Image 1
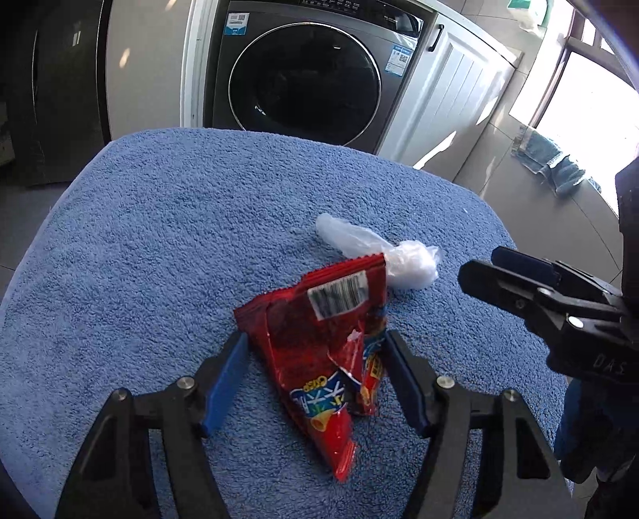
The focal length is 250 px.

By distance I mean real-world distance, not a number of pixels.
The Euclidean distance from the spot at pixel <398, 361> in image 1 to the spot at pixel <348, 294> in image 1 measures 3.5 cm.
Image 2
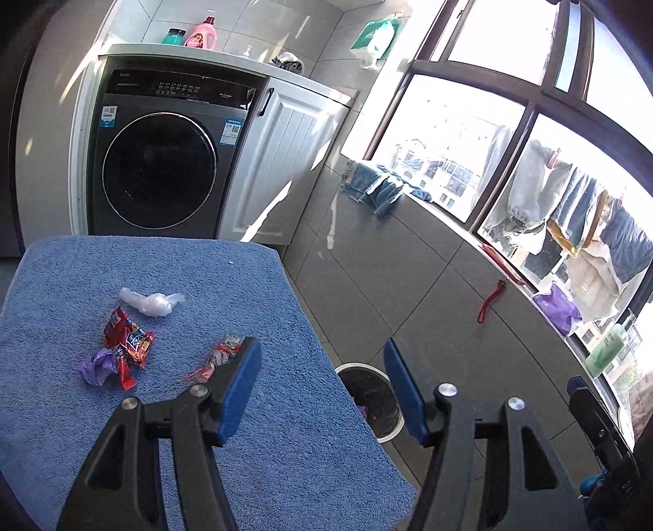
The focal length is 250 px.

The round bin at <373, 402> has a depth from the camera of 69.9 cm.
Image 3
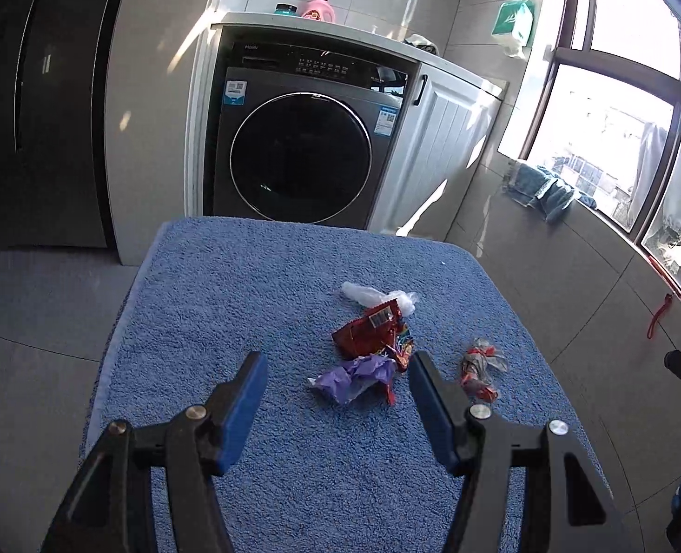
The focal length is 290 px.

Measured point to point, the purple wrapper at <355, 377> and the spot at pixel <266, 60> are 90.2 cm apart.
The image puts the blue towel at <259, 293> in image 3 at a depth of 33.8 cm.
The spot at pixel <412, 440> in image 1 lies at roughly 10.7 cm from the camera.
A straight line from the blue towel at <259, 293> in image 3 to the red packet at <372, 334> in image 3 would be 14.9 cm long.
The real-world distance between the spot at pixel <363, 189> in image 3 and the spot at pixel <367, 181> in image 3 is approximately 3.7 cm.
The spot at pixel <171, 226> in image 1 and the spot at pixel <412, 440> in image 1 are 21.2 cm apart.
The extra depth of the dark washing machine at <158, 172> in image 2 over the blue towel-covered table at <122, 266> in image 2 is 39.3 cm.
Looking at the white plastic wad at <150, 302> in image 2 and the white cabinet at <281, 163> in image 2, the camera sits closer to the white plastic wad.
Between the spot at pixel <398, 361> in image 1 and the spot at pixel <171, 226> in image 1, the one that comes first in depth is the spot at pixel <398, 361> in image 1.
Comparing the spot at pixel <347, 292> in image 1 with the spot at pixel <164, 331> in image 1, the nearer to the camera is the spot at pixel <347, 292> in image 1.
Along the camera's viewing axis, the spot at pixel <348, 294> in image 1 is 9.2 cm out.
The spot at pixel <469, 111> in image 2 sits 67.4 cm from the camera.
